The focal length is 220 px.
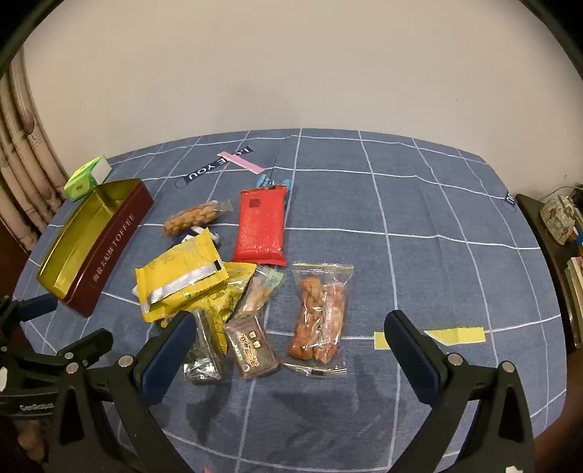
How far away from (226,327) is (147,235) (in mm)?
212

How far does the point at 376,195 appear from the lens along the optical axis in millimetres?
293

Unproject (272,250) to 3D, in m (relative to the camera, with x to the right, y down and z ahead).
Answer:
(-0.019, 0.003, 0.234)

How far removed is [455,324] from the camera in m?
0.174

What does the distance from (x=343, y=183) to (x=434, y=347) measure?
0.281 m

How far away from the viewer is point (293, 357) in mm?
174

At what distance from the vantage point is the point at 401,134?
0.408 m

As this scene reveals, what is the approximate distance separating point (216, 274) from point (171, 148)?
441 millimetres

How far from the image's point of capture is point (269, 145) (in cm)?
40.2

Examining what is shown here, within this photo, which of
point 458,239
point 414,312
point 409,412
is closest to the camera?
point 409,412

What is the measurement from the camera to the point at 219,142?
0.437 m

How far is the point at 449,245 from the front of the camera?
0.233 m

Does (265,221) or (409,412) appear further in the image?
(265,221)

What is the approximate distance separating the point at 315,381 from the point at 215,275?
0.128 metres

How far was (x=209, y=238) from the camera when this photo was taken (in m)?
0.220

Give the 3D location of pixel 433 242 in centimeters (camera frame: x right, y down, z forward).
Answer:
(17.7, -0.6, 23.9)

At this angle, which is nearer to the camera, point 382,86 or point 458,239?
point 458,239
